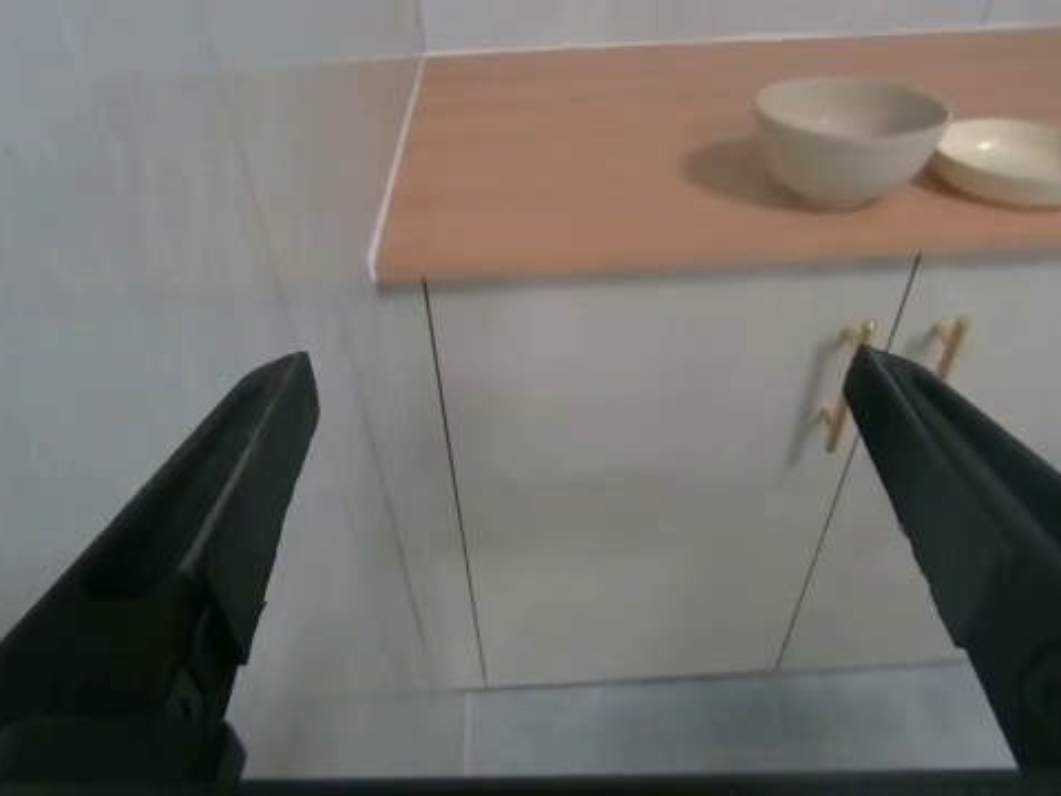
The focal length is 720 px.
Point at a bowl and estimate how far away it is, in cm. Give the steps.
Location: (823, 158)
Endpoints: (759, 143), (936, 143)
Apparent size = 936 − 759 = 177 px
True size ≈ 12.6 cm
Distance from the camera = focal length × true size / apparent size = 720 × 12.6 / 177 = 51.3 cm
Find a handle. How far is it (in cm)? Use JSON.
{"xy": [949, 332], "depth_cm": 60.8}
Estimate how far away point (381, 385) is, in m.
0.512
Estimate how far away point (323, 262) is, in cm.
38.3
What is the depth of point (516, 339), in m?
0.578
